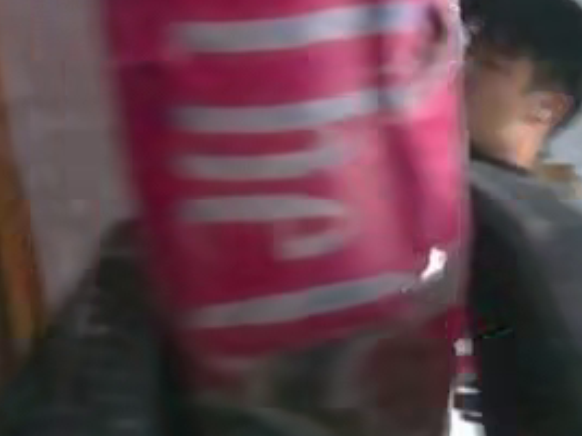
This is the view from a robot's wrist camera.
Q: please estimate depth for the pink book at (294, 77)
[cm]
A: 5.9 centimeters
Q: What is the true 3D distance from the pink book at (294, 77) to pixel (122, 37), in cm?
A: 1.6 centimeters
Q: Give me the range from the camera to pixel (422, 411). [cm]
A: 7.7 centimeters
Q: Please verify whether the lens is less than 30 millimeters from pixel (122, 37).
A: no
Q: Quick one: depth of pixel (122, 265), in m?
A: 0.073 meters
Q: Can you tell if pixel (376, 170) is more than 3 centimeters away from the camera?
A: yes
